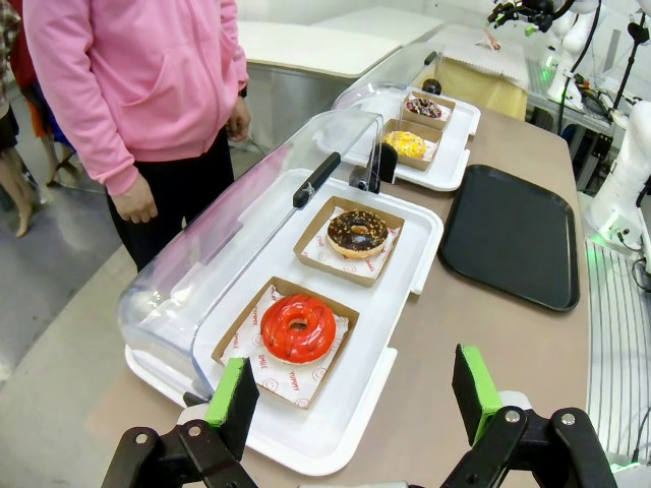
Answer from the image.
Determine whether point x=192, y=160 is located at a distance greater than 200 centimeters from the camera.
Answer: Nope.
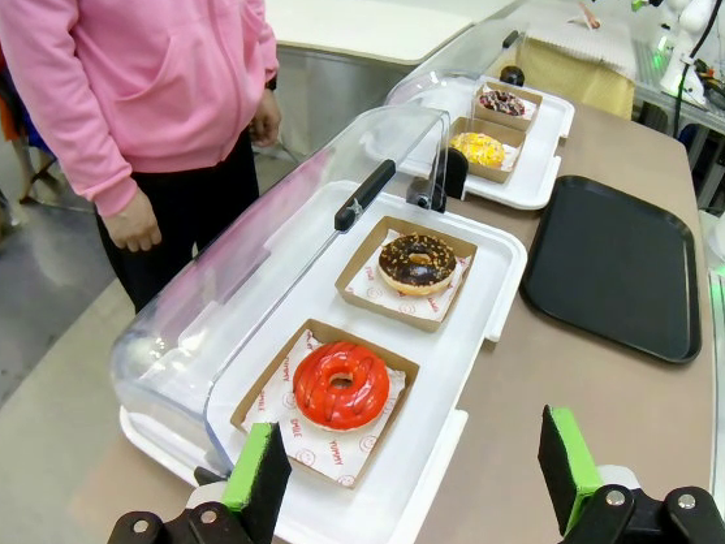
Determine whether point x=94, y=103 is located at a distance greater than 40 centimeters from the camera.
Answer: Yep.
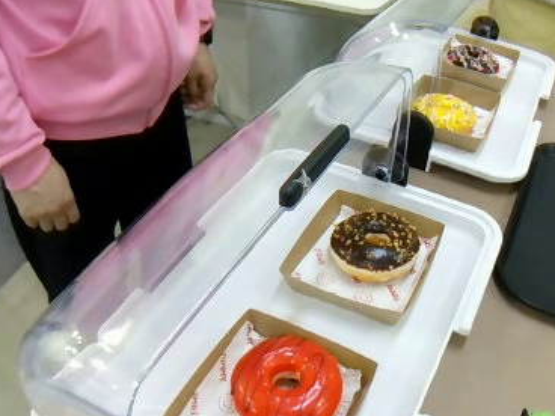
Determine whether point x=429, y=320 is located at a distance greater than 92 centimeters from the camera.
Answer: Nope.
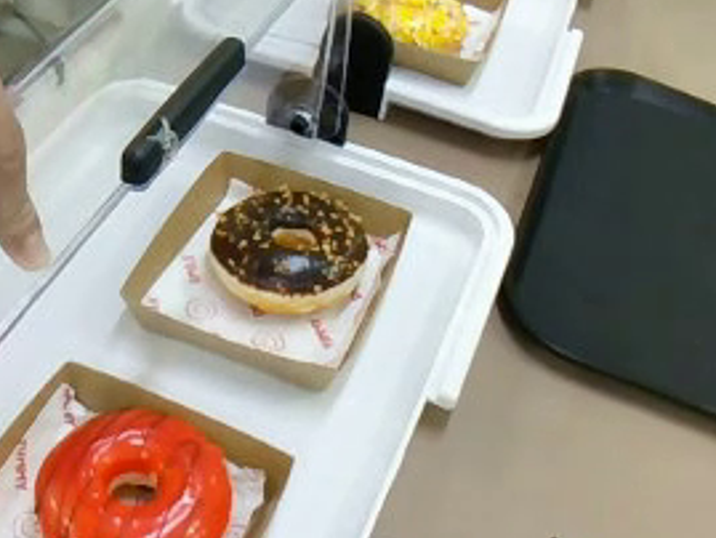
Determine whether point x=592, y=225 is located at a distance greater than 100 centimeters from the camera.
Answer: Nope.
